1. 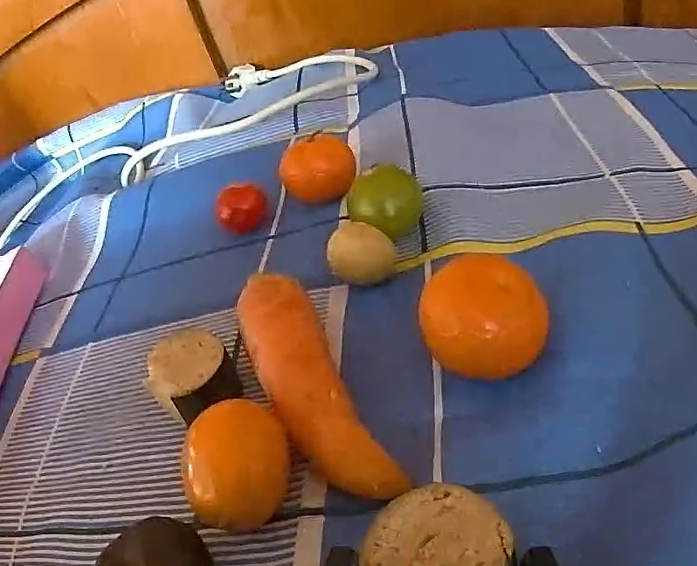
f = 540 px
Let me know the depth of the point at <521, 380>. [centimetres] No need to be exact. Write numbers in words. Sixteen centimetres.
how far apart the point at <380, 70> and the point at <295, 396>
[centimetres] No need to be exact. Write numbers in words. Thirty-one centimetres.
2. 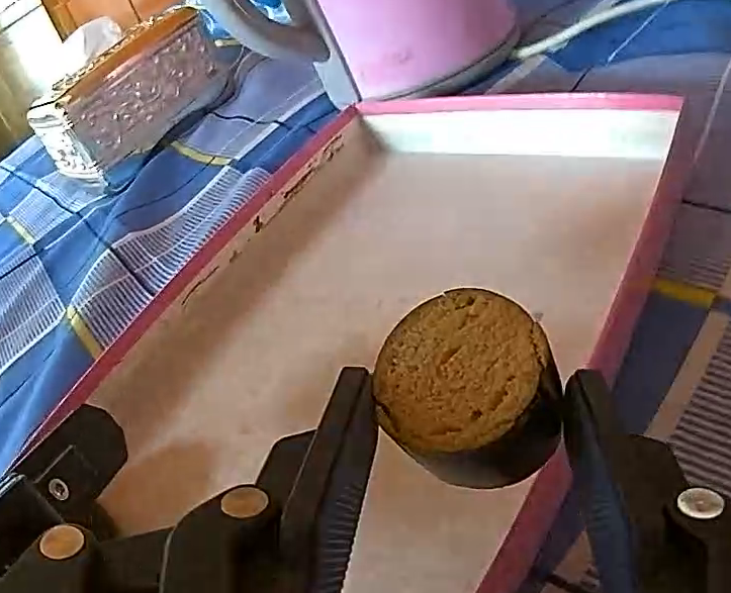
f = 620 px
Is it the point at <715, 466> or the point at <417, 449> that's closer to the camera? The point at <417, 449>.
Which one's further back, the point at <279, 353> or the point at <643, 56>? The point at <643, 56>.
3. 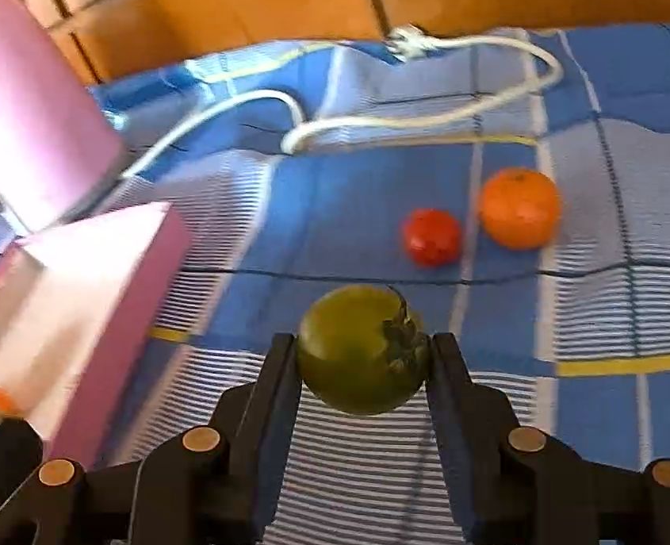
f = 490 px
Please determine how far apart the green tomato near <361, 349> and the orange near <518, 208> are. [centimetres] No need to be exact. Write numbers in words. Thirteen centimetres.
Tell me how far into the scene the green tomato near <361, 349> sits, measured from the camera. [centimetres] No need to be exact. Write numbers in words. Eleven centimetres.
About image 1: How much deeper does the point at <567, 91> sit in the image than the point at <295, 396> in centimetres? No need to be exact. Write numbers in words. Sixteen centimetres.
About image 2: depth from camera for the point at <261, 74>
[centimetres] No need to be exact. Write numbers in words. Fifty-five centimetres.
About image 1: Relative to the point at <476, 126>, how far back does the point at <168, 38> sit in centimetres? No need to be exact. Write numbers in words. Seventeen centimetres.
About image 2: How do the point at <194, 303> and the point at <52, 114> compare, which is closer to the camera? The point at <194, 303>.
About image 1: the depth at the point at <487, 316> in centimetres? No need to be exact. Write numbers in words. Fifteen centimetres.
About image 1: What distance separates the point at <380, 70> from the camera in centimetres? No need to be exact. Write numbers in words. Thirty-nine centimetres.
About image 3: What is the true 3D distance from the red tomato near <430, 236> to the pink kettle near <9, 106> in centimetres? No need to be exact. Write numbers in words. Thirty-six centimetres.
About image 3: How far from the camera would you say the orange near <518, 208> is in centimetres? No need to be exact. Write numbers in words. Twenty centimetres.
